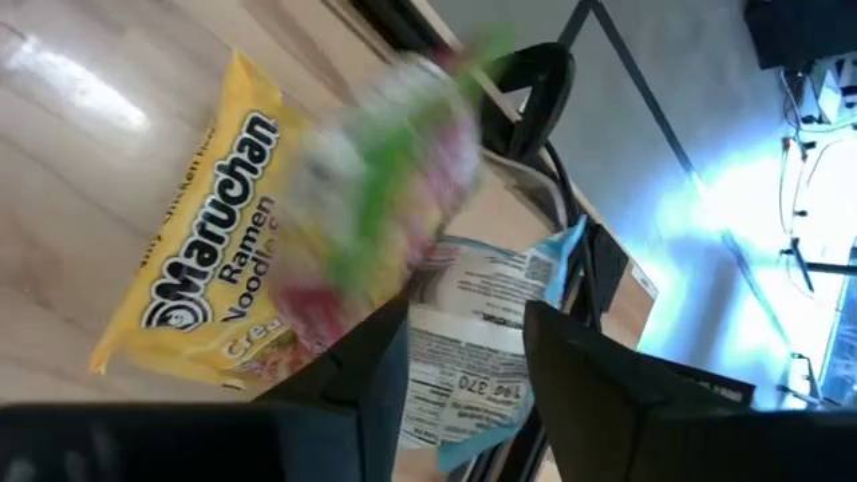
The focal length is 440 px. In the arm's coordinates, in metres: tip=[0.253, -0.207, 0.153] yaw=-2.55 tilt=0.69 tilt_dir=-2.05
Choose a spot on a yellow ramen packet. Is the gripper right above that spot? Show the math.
Yellow ramen packet: at (197, 327)
Going straight down, the gripper lands at: (327, 278)
Gap right in the image ≈ -0.048 m
Gap up in the image ≈ -0.017 m
Image right, in the arm's axes = (cos(yaw), sin(yaw)) = (cos(-2.55), sin(-2.55)) = (-0.830, -0.558)
Image up, in the arm's axes = (-sin(yaw), cos(yaw)) = (0.558, -0.830)
Move = gap right * image right + gap up * image up = -0.048 * (-0.830, -0.558) + (-0.017) * (0.558, -0.830) = (0.030, 0.041) m
New position = tip + move = (0.253, -0.207) + (0.030, 0.041) = (0.283, -0.166) m
Distance to move = sqrt(0.030^2 + 0.041^2) = 0.051 m
Lined up (within 0.02 m)? 0.051 >= 0.02, so no
